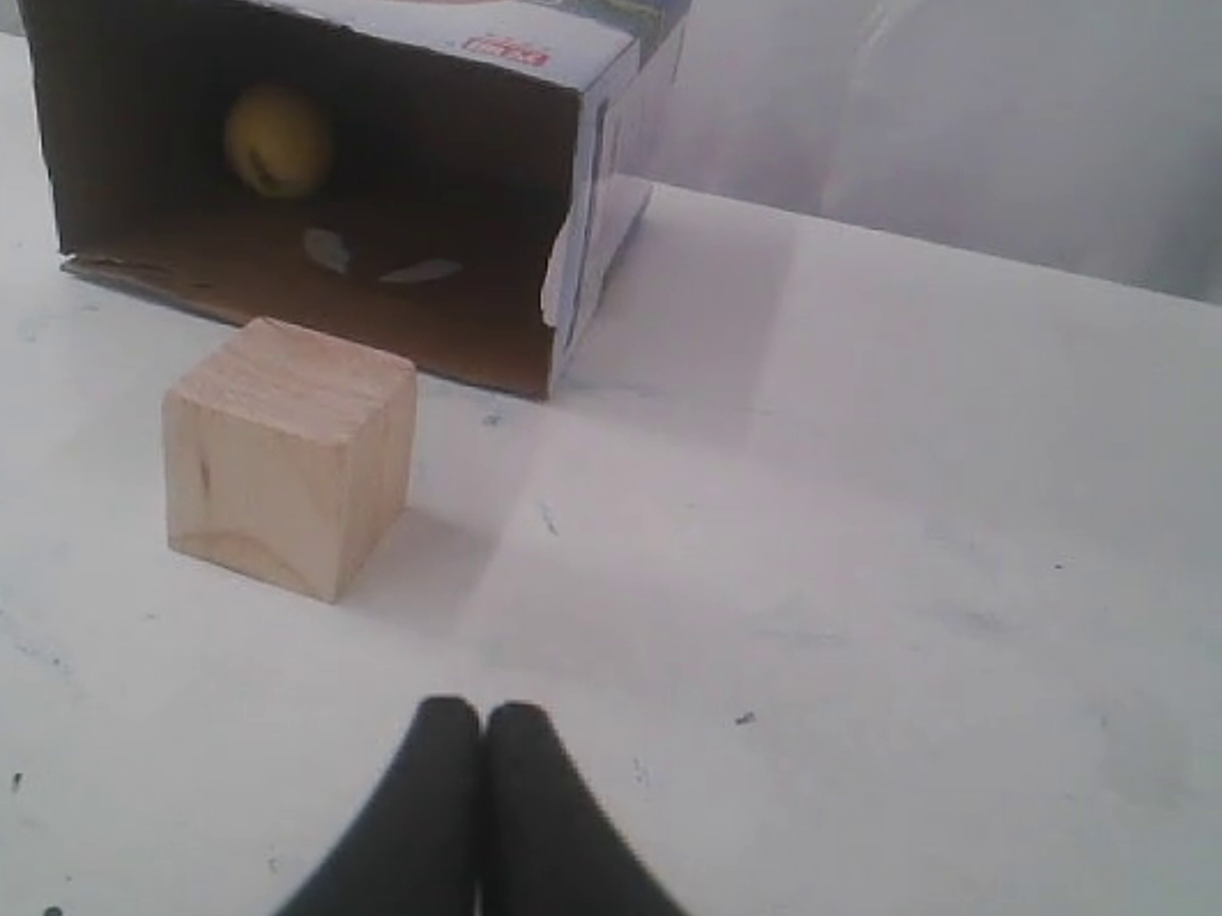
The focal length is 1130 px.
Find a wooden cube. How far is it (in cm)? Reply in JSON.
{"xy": [288, 431], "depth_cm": 32.9}
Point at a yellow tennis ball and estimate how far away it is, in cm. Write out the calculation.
Position in the image: (279, 132)
Edge pixels: (279, 86), (279, 196)
Size in pixels = 196 - 86 = 110 px
Real size: about 5.4 cm
Distance = focal length * real size / size in pixels = 1130 * 5.4 / 110 = 55.5 cm
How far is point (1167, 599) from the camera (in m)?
0.412
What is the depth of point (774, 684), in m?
0.352
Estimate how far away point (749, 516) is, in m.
0.423
